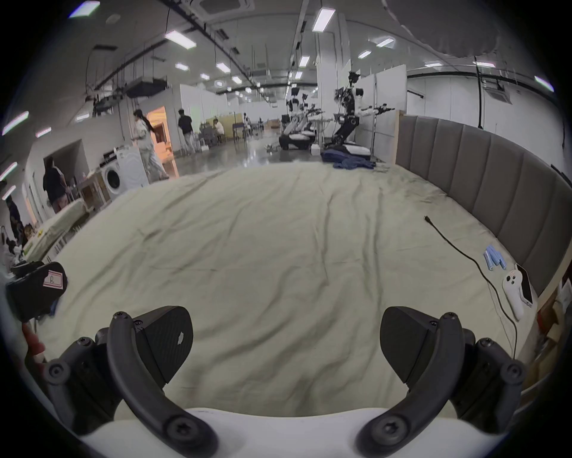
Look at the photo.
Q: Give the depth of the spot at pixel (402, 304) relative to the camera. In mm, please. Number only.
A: 212
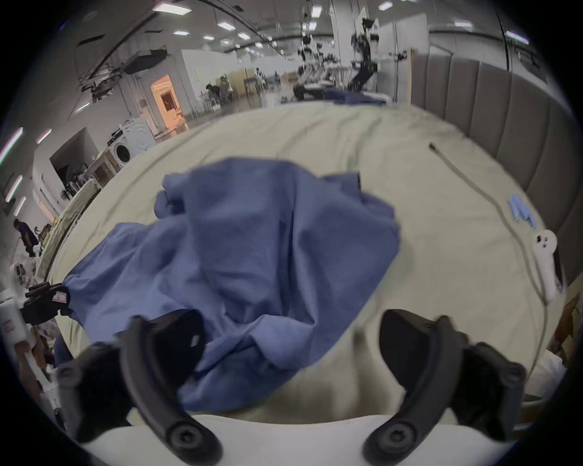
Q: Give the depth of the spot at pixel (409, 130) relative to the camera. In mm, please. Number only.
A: 352
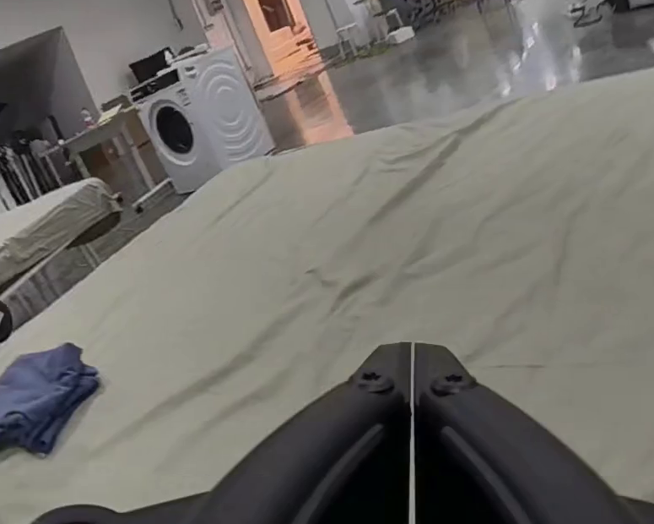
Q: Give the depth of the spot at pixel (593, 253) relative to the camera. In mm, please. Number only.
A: 462
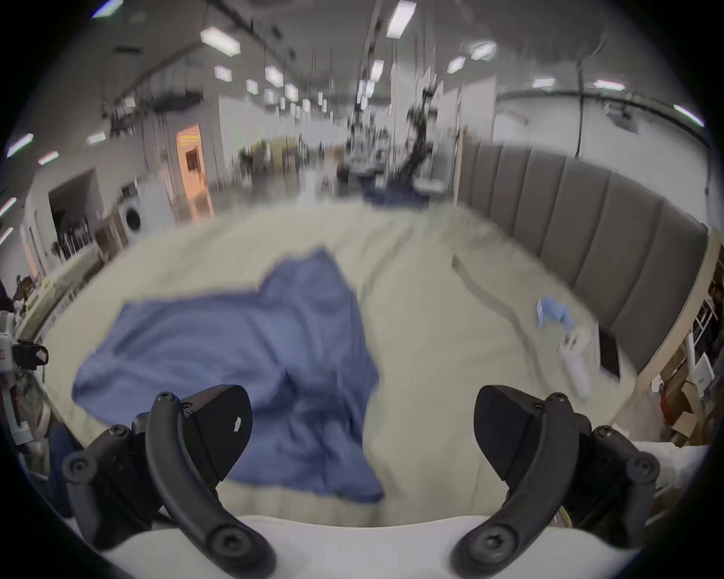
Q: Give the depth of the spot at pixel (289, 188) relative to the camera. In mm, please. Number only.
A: 4330
